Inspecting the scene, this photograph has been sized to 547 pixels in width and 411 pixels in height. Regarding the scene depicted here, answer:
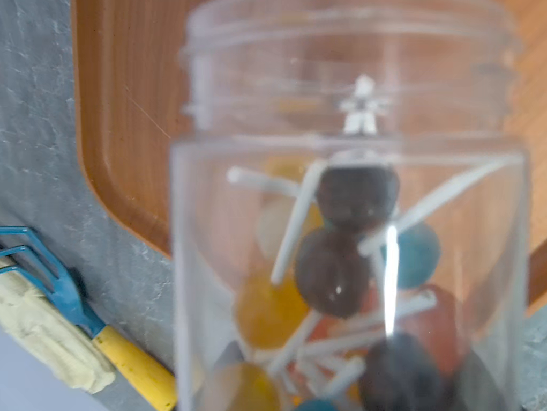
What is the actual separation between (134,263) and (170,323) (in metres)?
0.058

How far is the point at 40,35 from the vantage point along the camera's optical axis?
0.206 m

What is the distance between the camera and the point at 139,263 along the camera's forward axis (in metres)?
0.287

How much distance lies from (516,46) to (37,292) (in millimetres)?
444

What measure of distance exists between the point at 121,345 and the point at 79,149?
0.205m

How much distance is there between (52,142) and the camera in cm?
25.6

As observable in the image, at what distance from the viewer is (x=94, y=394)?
1.718 feet

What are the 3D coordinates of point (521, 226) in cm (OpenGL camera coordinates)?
(9.3, -0.8, -12.3)

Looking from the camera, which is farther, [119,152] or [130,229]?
[130,229]

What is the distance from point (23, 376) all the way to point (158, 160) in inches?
20.17

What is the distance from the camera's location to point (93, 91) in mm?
203

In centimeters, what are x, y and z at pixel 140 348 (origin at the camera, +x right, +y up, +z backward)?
(-11.4, -11.7, -37.0)

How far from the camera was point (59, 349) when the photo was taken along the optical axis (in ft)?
1.483

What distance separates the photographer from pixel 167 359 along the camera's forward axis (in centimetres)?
35.7

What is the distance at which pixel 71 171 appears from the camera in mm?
265

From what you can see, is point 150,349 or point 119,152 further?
point 150,349

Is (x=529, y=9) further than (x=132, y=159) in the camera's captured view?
No
